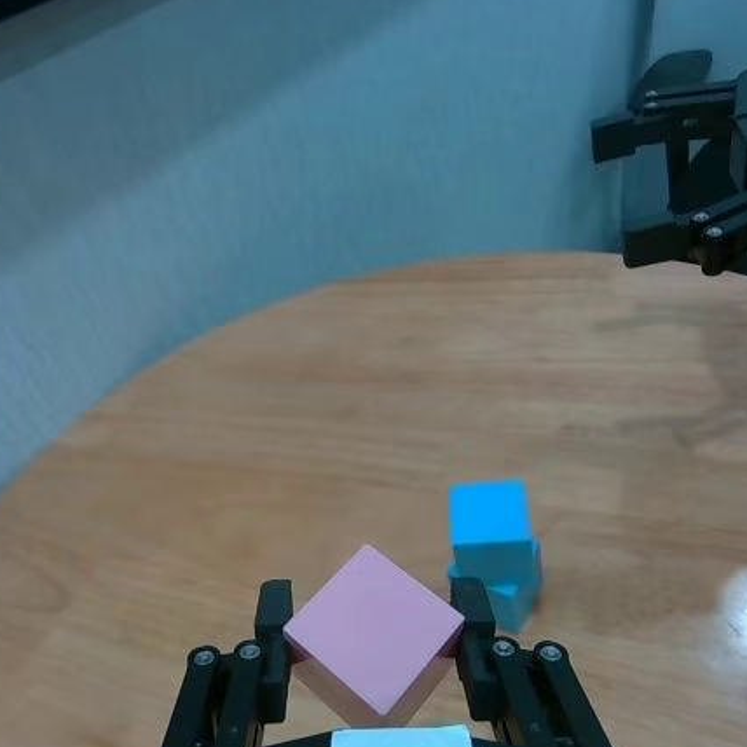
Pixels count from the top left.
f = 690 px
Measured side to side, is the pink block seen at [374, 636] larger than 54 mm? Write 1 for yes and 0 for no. 0
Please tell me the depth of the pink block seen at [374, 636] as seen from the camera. Looks like 15.3 cm.
